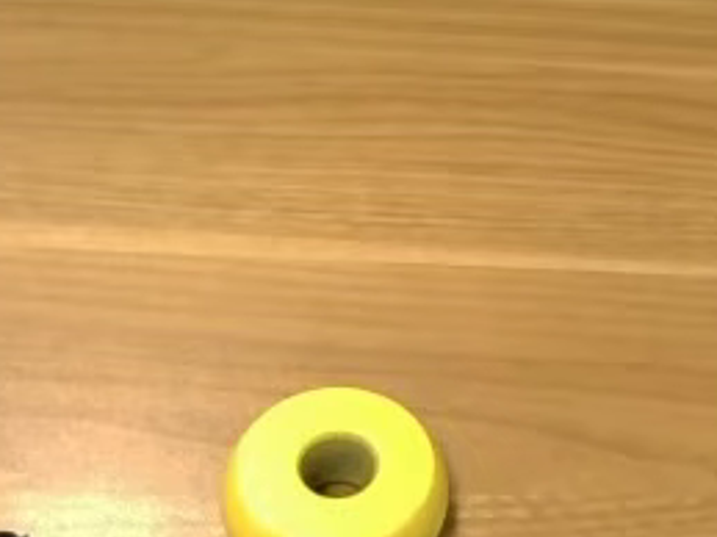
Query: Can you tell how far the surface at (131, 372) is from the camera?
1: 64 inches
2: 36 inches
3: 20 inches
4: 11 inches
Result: 4: 11 inches
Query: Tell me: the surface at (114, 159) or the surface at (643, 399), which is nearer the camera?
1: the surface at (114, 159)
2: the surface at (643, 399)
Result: 2: the surface at (643, 399)
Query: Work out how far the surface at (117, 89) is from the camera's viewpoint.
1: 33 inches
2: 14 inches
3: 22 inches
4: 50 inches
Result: 2: 14 inches
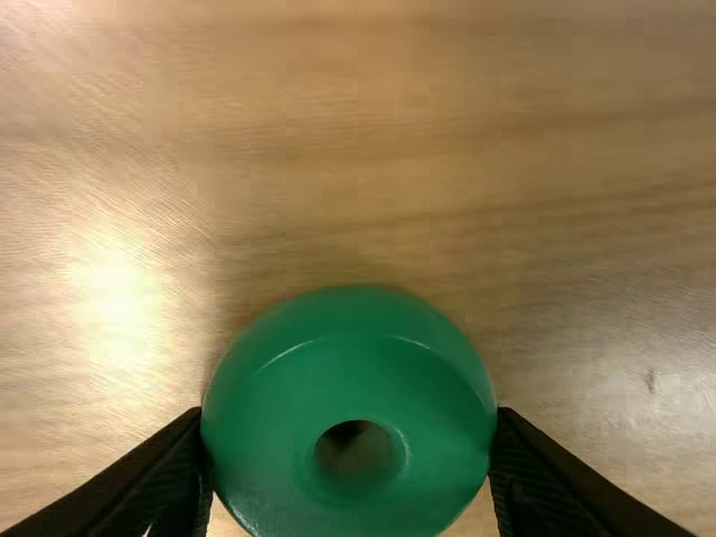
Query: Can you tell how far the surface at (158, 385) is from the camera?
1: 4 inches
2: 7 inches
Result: 1: 4 inches
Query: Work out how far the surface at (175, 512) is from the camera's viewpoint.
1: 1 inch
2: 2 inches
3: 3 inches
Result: 3: 3 inches
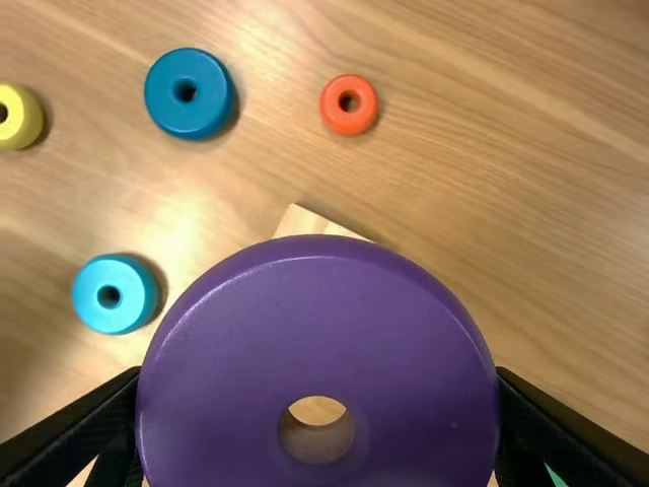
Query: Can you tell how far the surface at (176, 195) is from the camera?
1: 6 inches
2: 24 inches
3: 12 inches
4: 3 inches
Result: 3: 12 inches
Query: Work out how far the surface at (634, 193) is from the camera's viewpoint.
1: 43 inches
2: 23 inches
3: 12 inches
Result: 3: 12 inches
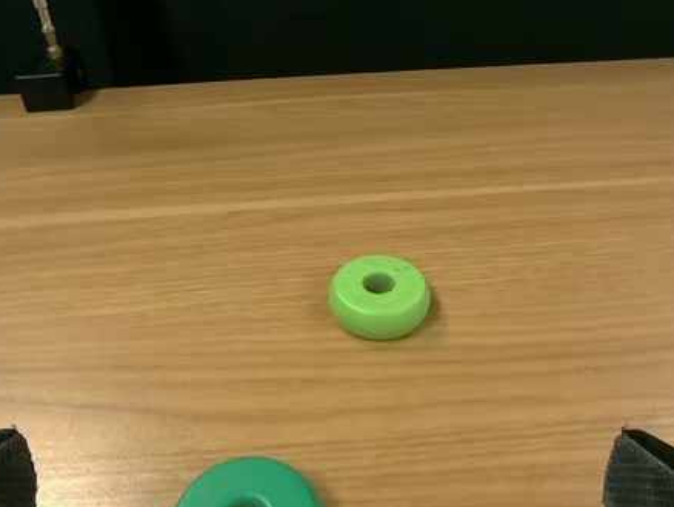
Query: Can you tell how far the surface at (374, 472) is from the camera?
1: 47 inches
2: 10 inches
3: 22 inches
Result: 2: 10 inches
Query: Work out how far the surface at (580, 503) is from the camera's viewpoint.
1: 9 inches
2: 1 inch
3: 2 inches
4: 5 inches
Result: 1: 9 inches
